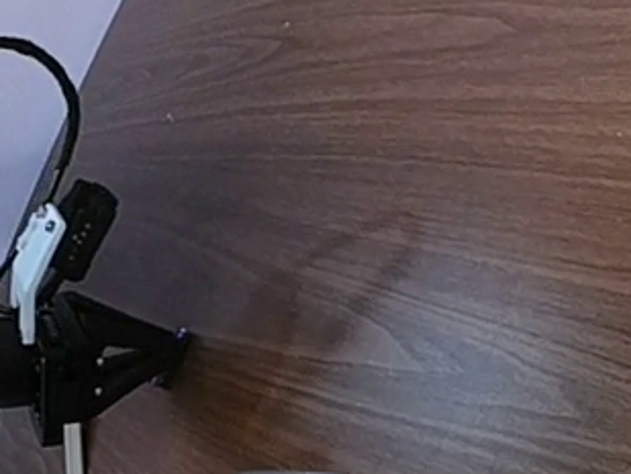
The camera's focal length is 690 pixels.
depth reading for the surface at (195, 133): 547 millimetres
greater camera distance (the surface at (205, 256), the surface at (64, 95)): the surface at (64, 95)
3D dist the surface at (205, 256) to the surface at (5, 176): 470 millimetres
